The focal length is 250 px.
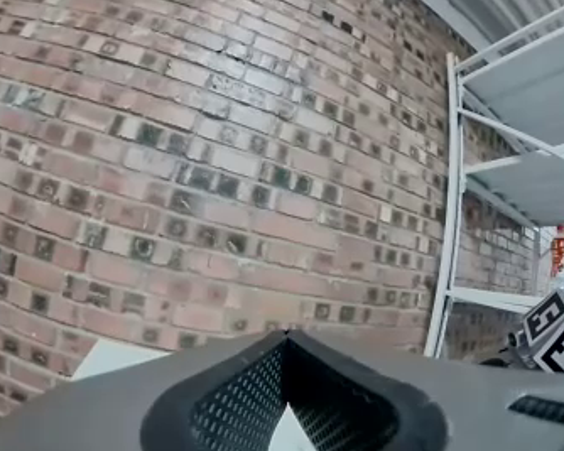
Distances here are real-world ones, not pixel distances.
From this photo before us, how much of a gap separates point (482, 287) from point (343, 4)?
1338 millimetres

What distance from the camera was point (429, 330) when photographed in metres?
0.768

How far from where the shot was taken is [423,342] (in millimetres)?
799

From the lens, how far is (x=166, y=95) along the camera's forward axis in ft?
1.745

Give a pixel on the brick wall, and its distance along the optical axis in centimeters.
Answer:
[120, 139], 49.7 centimeters

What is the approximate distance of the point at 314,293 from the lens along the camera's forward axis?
2.134 feet

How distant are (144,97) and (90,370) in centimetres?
57.3

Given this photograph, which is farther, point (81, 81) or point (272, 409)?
point (81, 81)

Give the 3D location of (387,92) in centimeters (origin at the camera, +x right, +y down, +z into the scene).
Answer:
(37.1, -46.2, 77.4)

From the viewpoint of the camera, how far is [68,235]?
456 mm

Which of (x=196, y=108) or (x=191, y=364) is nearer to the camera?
(x=191, y=364)

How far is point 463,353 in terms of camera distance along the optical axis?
0.922 meters

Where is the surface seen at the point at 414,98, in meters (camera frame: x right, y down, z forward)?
(0.505, -0.473, 0.823)

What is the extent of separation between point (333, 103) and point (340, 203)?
0.300 m

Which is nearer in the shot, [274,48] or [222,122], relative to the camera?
[222,122]

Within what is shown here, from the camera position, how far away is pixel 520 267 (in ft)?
3.791

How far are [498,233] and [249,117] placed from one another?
129.2cm

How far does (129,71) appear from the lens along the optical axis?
1.638ft
